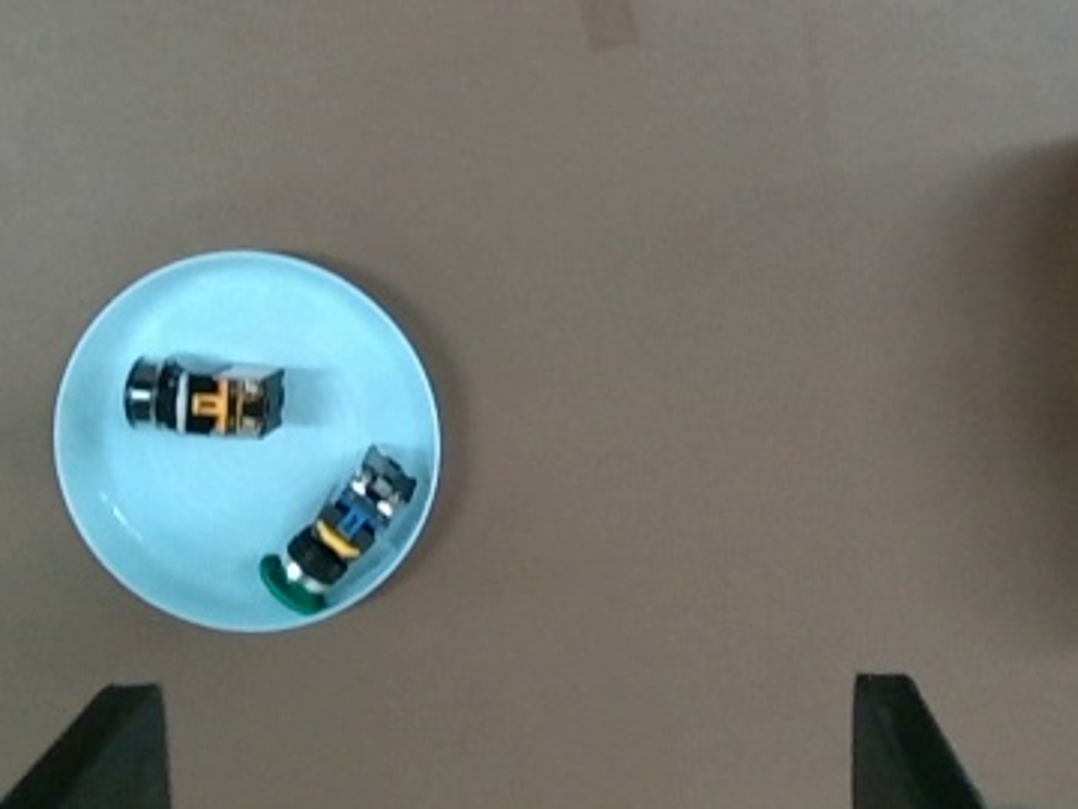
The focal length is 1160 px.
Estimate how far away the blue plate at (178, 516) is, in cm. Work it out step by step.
Real span ~ 18.7 cm
Edge pixels: (55, 441), (438, 441)
Span in pixels = 438 - 55 = 383 px
Distance = focal length * real span / span in pixels = 1160 * 18.7 / 383 = 56.6 cm
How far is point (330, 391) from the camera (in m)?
0.57
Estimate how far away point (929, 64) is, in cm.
55.4
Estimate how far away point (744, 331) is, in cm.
56.5
